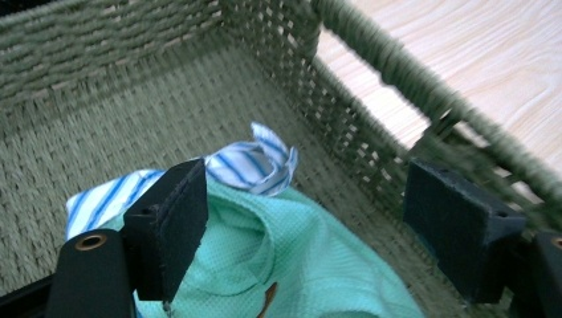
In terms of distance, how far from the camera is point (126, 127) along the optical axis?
9.19 inches

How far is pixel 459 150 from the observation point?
0.113 metres

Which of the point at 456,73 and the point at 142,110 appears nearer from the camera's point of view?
the point at 142,110

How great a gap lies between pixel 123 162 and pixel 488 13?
1.295 feet

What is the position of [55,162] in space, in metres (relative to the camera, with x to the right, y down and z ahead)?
(-0.173, 0.002, 0.218)

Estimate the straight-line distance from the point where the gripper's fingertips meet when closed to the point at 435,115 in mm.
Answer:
57

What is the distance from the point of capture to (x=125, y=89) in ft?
0.828

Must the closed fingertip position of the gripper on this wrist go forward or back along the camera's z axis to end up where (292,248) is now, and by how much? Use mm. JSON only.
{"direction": "forward", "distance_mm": 42}

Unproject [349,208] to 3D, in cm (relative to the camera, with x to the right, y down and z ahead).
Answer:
(4.8, 3.5, 20.1)

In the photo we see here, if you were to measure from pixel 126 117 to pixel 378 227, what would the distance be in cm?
21.5

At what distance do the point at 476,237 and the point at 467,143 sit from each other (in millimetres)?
52

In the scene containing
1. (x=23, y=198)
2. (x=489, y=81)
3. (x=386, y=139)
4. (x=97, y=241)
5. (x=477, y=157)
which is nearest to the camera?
(x=97, y=241)

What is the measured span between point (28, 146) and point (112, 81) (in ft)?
0.270

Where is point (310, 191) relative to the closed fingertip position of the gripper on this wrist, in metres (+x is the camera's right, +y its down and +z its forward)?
(0.012, 0.016, 0.094)

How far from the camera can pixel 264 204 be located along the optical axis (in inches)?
6.19

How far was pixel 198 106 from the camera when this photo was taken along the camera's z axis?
0.799ft

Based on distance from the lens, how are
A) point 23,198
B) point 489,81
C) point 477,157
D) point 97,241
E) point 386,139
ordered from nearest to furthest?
1. point 97,241
2. point 477,157
3. point 386,139
4. point 23,198
5. point 489,81

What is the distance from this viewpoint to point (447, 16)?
31.1 cm

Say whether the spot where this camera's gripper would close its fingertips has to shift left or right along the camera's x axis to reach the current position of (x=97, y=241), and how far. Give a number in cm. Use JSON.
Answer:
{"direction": "left", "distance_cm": 5.1}

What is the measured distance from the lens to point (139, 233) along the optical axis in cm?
6.6

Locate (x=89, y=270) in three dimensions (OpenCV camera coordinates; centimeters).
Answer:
(-3.7, 2.1, 5.5)

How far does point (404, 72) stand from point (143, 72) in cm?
23.2

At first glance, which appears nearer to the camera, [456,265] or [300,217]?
[456,265]

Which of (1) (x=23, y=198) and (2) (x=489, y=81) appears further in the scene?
(2) (x=489, y=81)

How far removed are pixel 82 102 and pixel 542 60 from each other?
429 millimetres

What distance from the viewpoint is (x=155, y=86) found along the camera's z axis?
0.254 metres

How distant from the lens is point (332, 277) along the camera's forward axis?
134 millimetres
